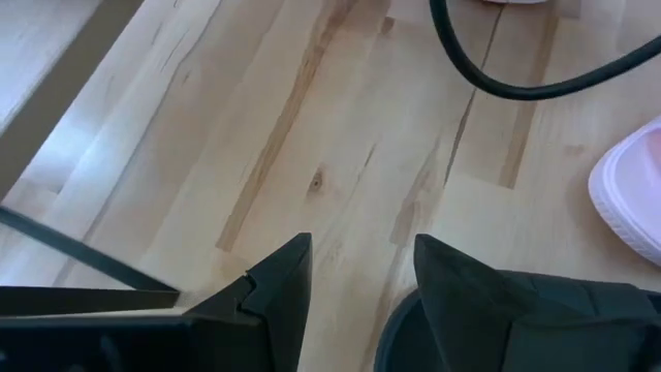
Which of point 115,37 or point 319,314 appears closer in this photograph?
point 115,37

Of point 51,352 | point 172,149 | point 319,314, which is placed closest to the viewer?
point 51,352

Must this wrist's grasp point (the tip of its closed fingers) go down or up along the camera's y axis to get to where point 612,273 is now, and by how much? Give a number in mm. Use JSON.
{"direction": "down", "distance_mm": 33}

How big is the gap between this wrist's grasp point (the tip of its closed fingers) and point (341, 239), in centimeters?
11.5

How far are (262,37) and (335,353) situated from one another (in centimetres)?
24.5

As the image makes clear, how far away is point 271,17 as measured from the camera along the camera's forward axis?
0.282m

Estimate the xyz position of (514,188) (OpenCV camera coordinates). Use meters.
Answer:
(0.123, 0.000, 0.226)

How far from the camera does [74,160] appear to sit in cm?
25.4

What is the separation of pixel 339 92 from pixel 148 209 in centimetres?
16.5

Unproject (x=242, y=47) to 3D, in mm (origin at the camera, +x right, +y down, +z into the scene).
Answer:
(-75, -117, 275)

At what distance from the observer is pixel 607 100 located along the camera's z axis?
240mm

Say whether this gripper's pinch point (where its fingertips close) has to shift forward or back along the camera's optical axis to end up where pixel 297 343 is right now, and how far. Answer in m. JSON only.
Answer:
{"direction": "back", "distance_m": 0.023}

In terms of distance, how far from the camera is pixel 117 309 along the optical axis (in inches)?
7.47

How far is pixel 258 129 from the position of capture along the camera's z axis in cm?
25.2

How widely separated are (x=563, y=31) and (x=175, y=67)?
0.312 metres

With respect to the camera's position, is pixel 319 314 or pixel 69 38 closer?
pixel 69 38

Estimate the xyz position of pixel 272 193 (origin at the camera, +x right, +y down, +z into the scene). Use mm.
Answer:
(-43, 3, 236)

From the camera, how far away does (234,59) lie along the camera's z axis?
272 millimetres

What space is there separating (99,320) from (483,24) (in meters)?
0.310

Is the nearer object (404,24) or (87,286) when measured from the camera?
(87,286)

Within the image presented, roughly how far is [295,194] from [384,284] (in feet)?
0.278

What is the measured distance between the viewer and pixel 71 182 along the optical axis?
0.249 m

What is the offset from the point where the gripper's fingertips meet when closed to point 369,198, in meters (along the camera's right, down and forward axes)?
(0.014, -0.012, 0.121)

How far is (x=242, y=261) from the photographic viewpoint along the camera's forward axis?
224mm

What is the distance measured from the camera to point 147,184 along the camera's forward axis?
0.803 feet

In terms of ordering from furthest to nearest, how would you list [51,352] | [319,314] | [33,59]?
[319,314] > [33,59] > [51,352]

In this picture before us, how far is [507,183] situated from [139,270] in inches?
10.15
